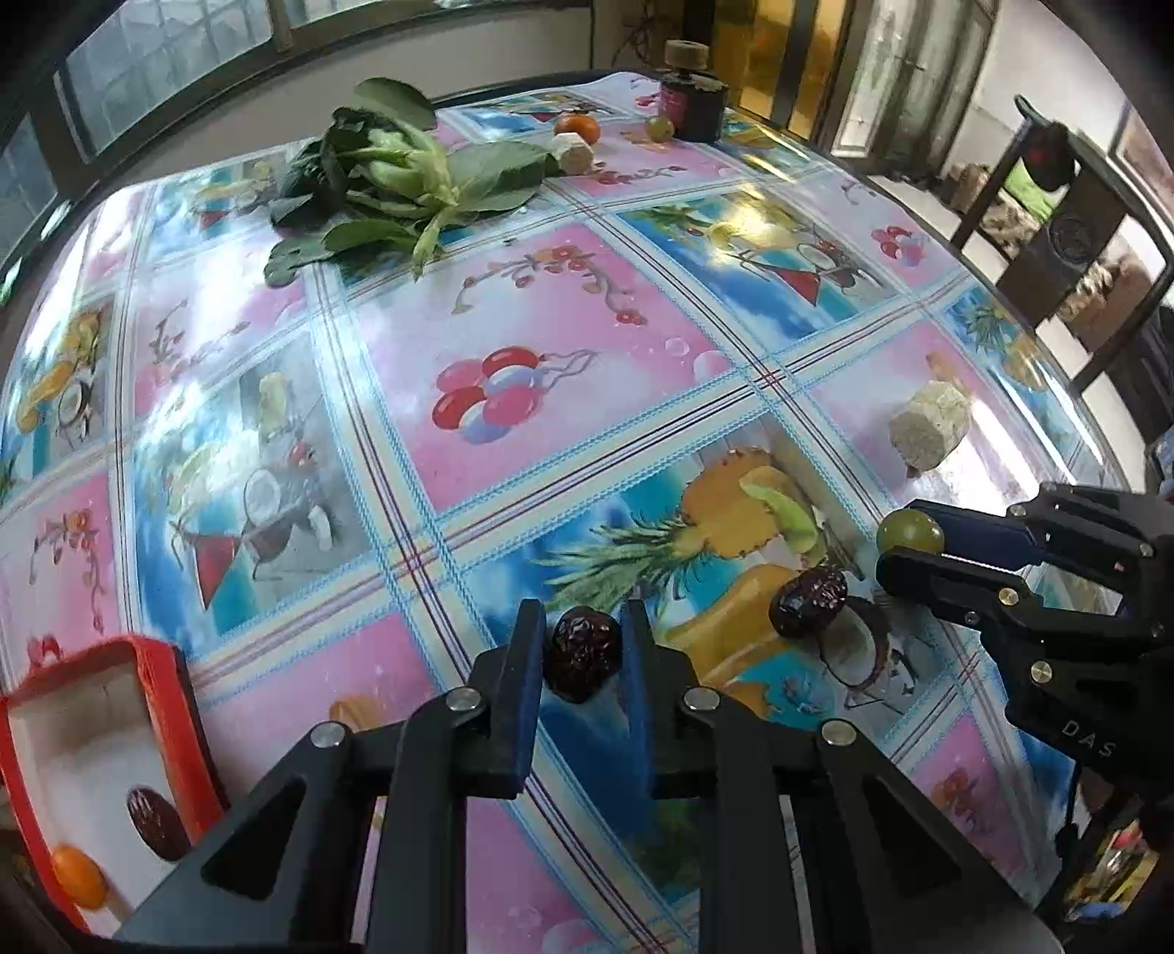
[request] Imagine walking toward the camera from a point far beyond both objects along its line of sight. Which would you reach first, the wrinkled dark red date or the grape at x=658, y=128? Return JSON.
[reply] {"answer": "the grape"}
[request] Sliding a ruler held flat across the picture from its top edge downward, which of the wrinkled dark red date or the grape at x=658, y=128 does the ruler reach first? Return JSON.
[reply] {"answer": "the grape"}
